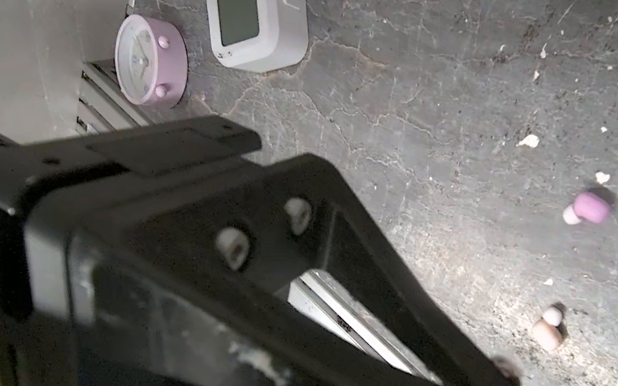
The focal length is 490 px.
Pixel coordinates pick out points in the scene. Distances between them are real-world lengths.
est. distance the spot at (9,193) to the spot at (67,245):
1.3 centimeters.
farthest of the spot at (67,245) and the spot at (98,59):
The spot at (98,59).
the spot at (603,224) range from camera:
29.0 centimeters.
the spot at (93,206) depth from viewpoint:
8.7 centimeters.
sensor-to-spot at (357,137) distance:
42.1 centimeters.
camera-to-spot at (9,193) distance:
8.7 centimeters.
range to the spot at (83,166):
9.5 centimeters.
dist the spot at (98,59) to the spot at (357,137):
46.0 centimeters.
